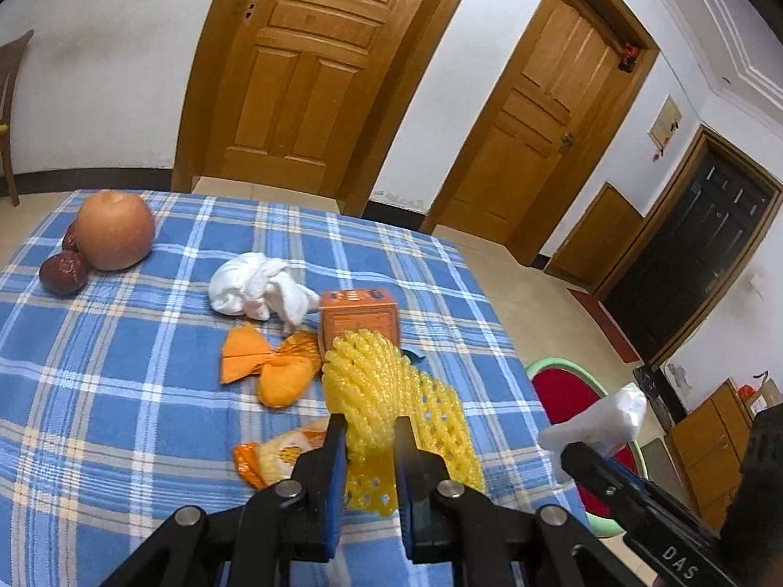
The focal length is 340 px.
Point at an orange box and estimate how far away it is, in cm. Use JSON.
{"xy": [360, 319], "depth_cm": 20.8}
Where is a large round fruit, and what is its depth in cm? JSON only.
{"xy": [114, 228], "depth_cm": 19.0}
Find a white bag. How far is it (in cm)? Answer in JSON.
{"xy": [597, 420], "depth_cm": 14.0}
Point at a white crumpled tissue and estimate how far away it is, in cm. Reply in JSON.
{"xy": [256, 292], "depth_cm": 22.2}
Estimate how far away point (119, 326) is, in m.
0.191
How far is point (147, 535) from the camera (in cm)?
12.0
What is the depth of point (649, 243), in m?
2.078
